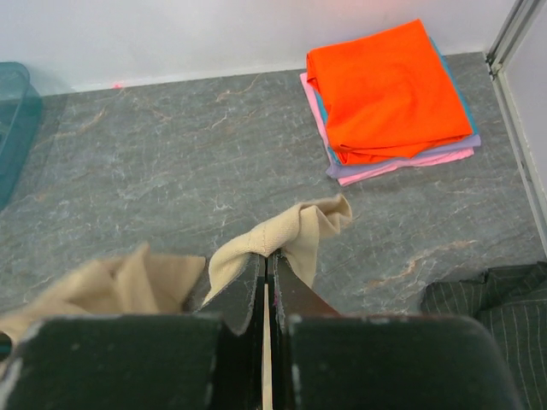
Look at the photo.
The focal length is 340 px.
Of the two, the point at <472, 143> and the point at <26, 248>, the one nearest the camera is the point at <472, 143>.
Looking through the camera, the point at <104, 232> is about 58.3 centimetres away.
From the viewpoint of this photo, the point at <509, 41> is 58.3 centimetres away.
